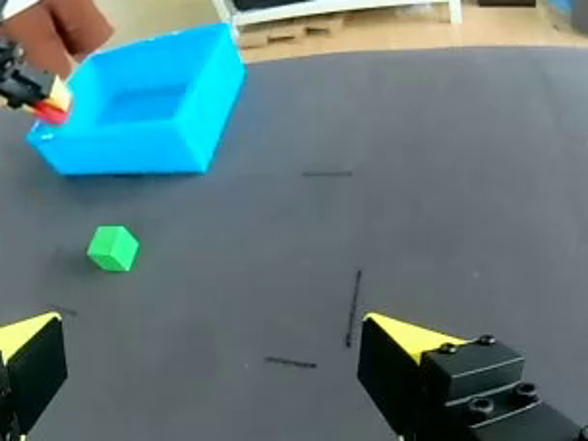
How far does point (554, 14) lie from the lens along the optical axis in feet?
4.679

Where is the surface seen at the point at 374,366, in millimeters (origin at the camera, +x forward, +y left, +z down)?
(108, -23, 40)

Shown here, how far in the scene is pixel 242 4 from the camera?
1.783 metres

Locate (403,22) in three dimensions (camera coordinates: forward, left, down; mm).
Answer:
(1655, -524, -872)

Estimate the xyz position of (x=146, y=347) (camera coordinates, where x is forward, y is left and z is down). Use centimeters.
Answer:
(30.0, 11.3, 10.3)

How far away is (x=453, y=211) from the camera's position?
301 mm

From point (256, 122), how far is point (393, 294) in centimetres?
23.4

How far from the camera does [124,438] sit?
25.5 centimetres

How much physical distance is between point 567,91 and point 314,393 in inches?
14.14

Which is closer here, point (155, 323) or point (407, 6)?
point (155, 323)

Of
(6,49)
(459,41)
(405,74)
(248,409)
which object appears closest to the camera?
(248,409)

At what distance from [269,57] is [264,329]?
1694mm

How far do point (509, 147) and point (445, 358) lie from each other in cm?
29.7

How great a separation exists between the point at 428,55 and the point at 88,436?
1.605 feet

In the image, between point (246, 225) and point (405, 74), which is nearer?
point (246, 225)

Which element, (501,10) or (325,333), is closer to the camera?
(325,333)

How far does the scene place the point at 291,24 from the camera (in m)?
1.798

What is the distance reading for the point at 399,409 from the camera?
0.090 meters

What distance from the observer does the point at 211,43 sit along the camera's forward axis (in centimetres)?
43.5

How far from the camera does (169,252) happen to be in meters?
0.350

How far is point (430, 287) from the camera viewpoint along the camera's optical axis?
0.273 meters

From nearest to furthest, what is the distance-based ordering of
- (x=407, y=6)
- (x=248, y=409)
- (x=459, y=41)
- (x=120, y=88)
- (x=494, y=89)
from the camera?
(x=248, y=409) → (x=494, y=89) → (x=120, y=88) → (x=459, y=41) → (x=407, y=6)

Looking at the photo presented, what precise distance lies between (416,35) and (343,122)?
145.0 centimetres
